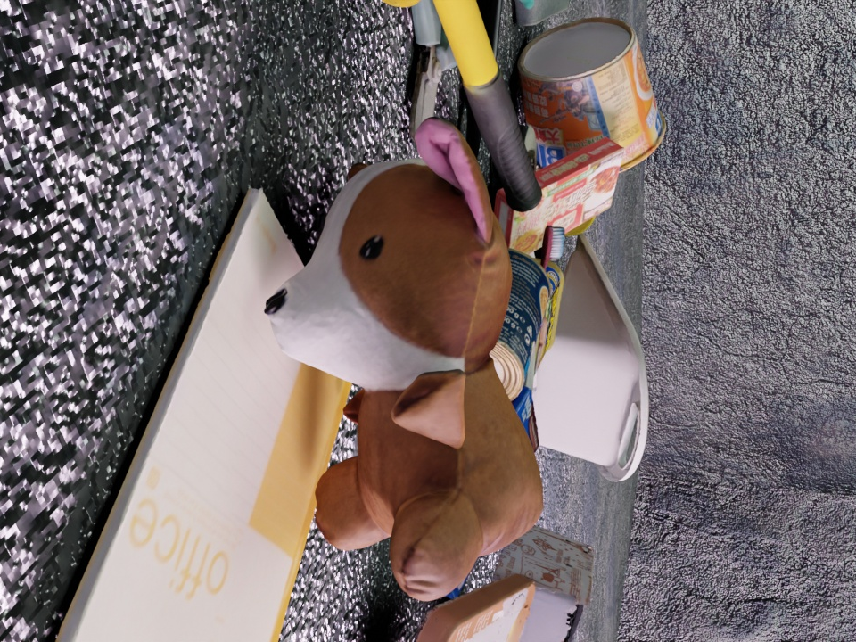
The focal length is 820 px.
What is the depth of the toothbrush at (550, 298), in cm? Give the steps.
Opposite edges: (550, 226), (533, 387)
Real size across the view ~ 14.0 cm
Apparent size = sqrt((550 - 533)**2 + (387 - 226)**2) = 162 px
Distance = focal length * real size / apparent size = 820 * 14.0 / 162 = 70.9 cm
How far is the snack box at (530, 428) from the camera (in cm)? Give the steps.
Opposite edges: (530, 387), (457, 598)
Real size across the view ~ 17.8 cm
Apparent size = sqrt((530 - 457)**2 + (598 - 387)**2) = 223 px
Distance = focal length * real size / apparent size = 820 * 17.8 / 223 = 65.5 cm
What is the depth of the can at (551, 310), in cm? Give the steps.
Opposite edges: (545, 265), (537, 371)
Real size across the view ~ 10.0 cm
Apparent size = sqrt((545 - 537)**2 + (371 - 265)**2) = 106 px
Distance = focal length * real size / apparent size = 820 * 10.0 / 106 = 77.4 cm
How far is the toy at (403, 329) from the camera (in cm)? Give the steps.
Opposite edges: (357, 166), (458, 588)
Real size across the view ~ 20.1 cm
Apparent size = sqrt((458 - 357)**2 + (588 - 166)**2) = 434 px
Distance = focal length * real size / apparent size = 820 * 20.1 / 434 = 38.0 cm
